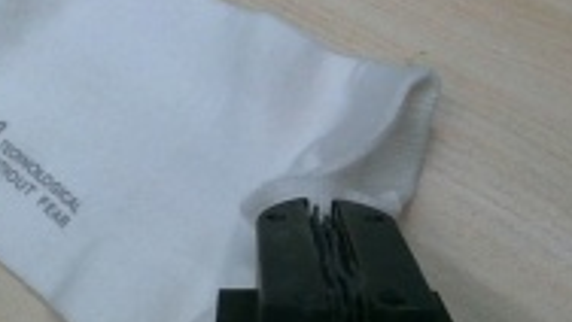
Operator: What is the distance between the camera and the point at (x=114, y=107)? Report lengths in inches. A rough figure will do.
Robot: Looks like 6 inches.
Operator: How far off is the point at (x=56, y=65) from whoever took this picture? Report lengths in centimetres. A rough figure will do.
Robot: 16 centimetres, roughly.
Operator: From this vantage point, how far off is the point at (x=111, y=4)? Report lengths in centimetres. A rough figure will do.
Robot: It's roughly 17 centimetres from the lens.
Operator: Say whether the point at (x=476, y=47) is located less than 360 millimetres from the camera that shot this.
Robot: Yes
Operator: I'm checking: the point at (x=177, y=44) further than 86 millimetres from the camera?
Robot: Yes
